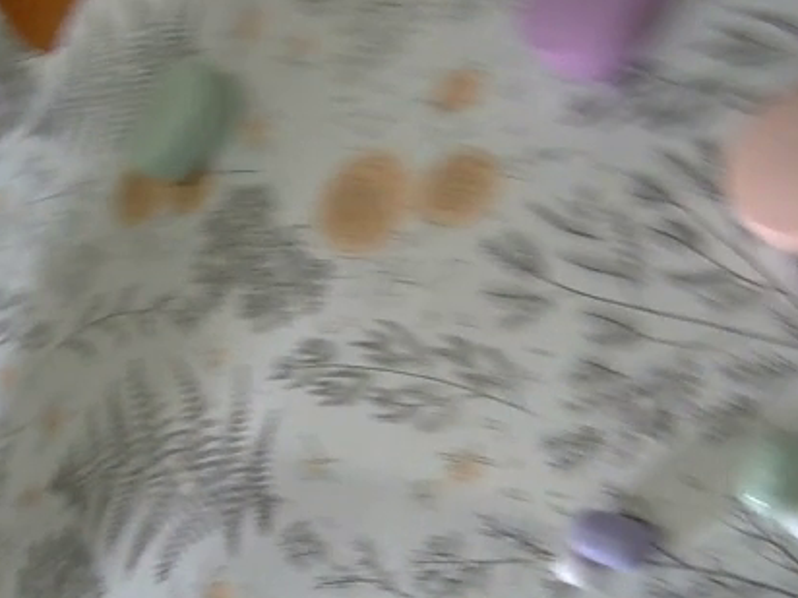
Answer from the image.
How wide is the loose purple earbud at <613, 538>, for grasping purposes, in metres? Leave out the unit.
0.015
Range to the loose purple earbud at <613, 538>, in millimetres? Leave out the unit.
203
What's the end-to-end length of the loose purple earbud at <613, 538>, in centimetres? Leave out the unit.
2.3
